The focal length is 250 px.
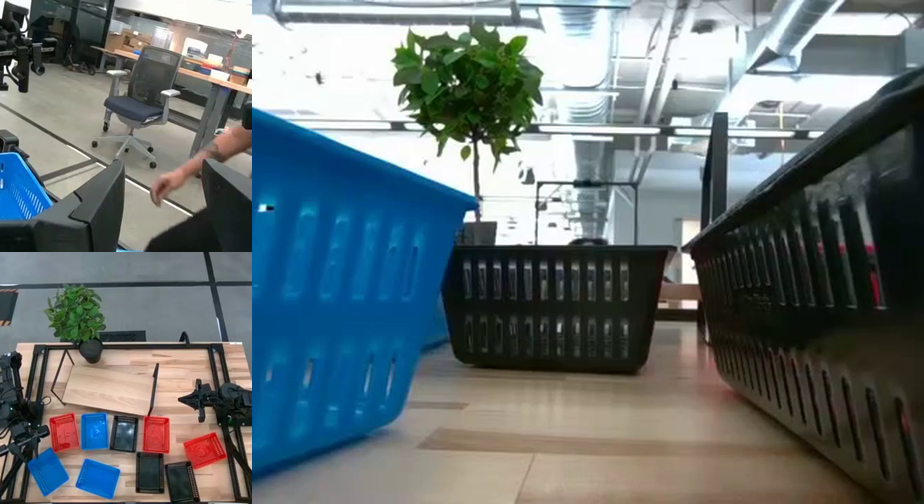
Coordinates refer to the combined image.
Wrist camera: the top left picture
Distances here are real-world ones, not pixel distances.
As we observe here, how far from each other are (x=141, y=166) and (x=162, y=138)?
1060 millimetres

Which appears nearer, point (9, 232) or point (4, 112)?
point (9, 232)

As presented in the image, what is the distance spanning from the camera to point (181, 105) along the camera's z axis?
493.4 cm

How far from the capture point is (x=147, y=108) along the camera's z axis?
2705 millimetres

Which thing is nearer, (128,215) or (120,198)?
(120,198)

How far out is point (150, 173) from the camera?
2.667 meters

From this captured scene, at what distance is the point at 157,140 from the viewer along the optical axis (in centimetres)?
361.1

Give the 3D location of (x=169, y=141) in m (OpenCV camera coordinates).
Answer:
(0.645, 0.229, 3.676)

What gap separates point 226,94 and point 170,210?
4.414 feet

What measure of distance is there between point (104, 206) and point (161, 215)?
2.105 meters

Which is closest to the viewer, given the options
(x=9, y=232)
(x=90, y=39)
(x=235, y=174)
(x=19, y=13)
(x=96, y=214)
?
(x=9, y=232)

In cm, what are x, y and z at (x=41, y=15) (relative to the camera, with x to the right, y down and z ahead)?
(-177.1, -233.5, 537.3)

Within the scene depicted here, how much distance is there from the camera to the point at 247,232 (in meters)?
0.067

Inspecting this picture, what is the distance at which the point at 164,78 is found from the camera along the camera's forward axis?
2.623 meters

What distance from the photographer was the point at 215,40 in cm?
427.9

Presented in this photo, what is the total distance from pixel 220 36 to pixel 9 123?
3.591m

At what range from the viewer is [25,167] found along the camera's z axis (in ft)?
1.188
